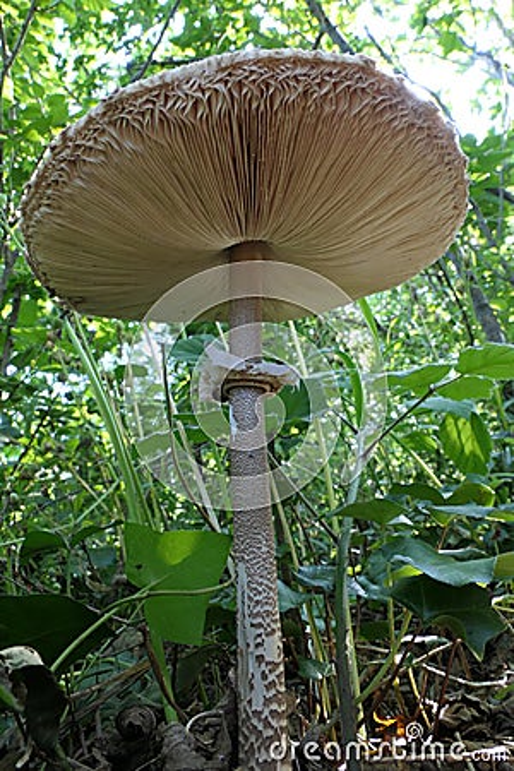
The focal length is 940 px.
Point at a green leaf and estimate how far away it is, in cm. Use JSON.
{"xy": [175, 574], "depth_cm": 42.3}
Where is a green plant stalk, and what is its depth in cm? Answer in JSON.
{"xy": [112, 429], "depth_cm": 49.7}
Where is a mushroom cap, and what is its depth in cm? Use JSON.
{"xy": [245, 180], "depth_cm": 46.9}
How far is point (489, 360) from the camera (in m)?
0.487
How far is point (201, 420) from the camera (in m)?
0.555
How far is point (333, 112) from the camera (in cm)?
42.1
